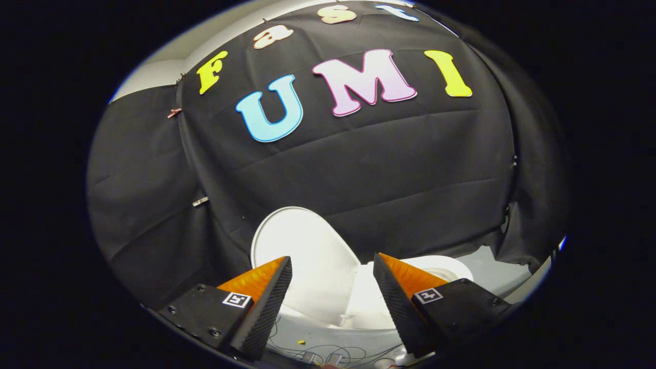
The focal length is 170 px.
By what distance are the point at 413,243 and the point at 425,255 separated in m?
0.17

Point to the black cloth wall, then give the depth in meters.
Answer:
[358, 169], 0.711 meters

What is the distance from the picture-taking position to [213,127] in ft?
2.32

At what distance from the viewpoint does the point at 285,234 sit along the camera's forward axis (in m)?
0.41

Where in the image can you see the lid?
(303, 255)

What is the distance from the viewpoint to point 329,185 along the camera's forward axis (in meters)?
0.76

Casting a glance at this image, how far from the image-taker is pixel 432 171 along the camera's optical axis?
656mm

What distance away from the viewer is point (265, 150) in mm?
731

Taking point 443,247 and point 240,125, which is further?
point 443,247

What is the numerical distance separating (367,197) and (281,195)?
423 millimetres

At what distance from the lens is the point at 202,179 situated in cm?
80.4

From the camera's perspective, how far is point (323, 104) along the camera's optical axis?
0.61 m

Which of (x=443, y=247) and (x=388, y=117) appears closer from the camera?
(x=388, y=117)

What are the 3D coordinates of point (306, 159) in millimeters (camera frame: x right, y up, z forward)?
(-114, 163, 723)

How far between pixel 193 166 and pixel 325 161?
84.7 cm

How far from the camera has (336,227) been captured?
85.7cm

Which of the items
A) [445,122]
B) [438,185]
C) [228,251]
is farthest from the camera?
[228,251]

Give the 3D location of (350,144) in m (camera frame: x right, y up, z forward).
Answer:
(0.076, 0.222, 0.671)

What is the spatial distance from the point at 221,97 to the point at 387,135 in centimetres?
89.3
